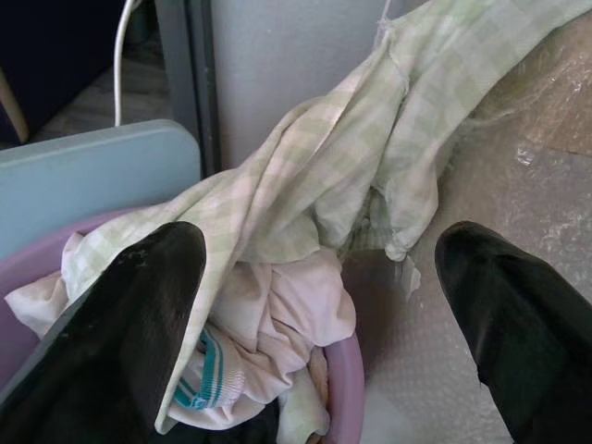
Operator: In terms of distance from the camera, does the spot at pixel column 415, row 62 exceed the spot at pixel column 73, row 291?
Robot: nope
Operator: In this picture, how far from the camera is the spot at pixel column 524, row 406?
Robot: 0.069m
Operator: In this image, which is closer: the spot at pixel column 575, row 104 or the spot at pixel column 240, row 38?
Robot: the spot at pixel column 575, row 104
Operator: What is the depth value of the spot at pixel column 215, row 345?
Robot: 0.254m
Operator: How far do you reckon the spot at pixel column 524, row 406 is from the spot at pixel column 240, row 38?
Robot: 0.733m
Operator: Could you estimate how far the spot at pixel column 447, row 381 is from the camera?
Robot: 0.298m
